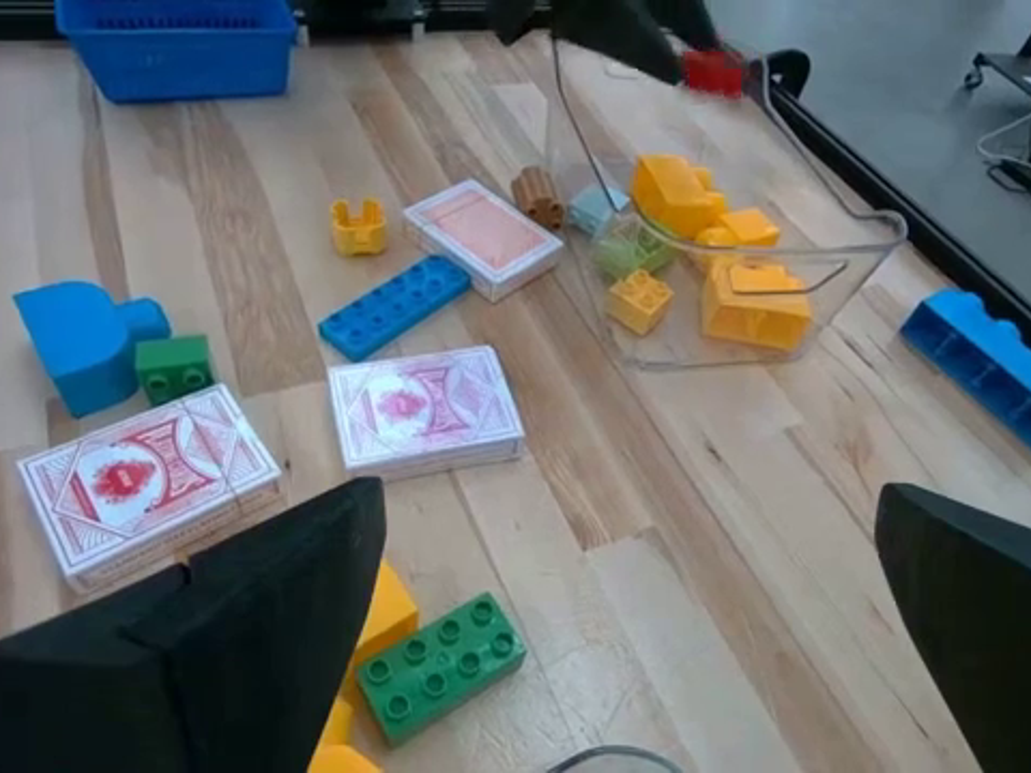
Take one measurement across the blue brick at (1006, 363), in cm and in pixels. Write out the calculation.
True size ≈ 4.7 cm
Edge pixels: (976, 398), (1023, 345)
Size in pixels = √((1023 − 976)² + (398 − 345)²) = 71 px
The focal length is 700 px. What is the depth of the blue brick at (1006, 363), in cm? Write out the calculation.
Depth = focal length × true size ÷ size in pixels = 700 × 4.7 ÷ 71 = 46.3 cm
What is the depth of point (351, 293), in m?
0.436
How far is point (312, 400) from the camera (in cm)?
38.0
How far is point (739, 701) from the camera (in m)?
0.318
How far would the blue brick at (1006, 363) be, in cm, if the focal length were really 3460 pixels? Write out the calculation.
Depth = focal length × true size ÷ size in pixels = 3460 × 4.7 ÷ 71 = 229.0 cm
